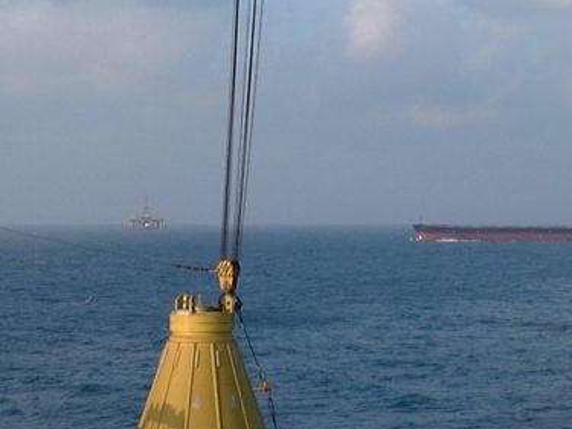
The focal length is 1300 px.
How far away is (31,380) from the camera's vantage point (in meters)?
73.9

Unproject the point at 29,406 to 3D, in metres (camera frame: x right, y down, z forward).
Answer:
(-12.89, 9.67, 64.68)

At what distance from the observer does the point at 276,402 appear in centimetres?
6802

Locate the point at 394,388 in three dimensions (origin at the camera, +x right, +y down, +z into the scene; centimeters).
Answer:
(615, 991, 7386)

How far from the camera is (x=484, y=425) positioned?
2447 inches

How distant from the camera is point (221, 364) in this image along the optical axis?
926 inches

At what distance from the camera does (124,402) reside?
67.1 metres

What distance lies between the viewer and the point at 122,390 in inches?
2798

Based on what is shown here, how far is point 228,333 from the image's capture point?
2396cm

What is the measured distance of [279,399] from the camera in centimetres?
6921

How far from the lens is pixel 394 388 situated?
7386 centimetres

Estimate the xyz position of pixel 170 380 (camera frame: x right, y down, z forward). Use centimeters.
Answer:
(-211, 302, 2346)
